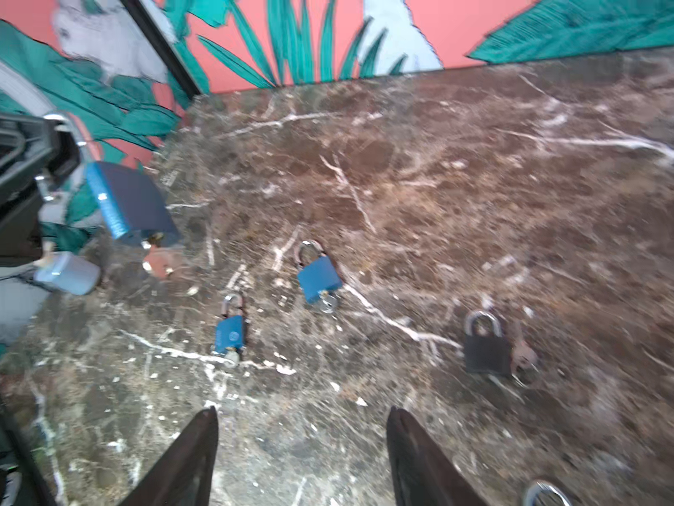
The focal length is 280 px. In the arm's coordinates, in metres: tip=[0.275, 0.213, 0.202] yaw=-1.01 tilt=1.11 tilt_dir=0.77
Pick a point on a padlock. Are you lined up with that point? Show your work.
Padlock: pixel (318, 276)
Where the gripper would land if lowered vertically: (382, 450)
Offset right in the picture ≈ -0.043 m
Offset up in the picture ≈ 0.158 m
Picture right, in the arm's axes = (cos(yaw), sin(yaw)) = (cos(-1.01), sin(-1.01)) = (0.532, -0.847)
Picture up, in the arm's axes = (-sin(yaw), cos(yaw)) = (0.847, 0.532)
Move = offset right · picture right + offset up · picture up = -0.043 · (0.532, -0.847) + 0.158 · (0.847, 0.532) = (0.111, 0.120) m
New position = tip + move = (0.275, 0.213) + (0.111, 0.120) = (0.386, 0.333) m
Length of the move = √(0.111² + 0.120²) = 0.163 m
Lined up (within 0.02 m)? 0.163 ≥ 0.02, so no
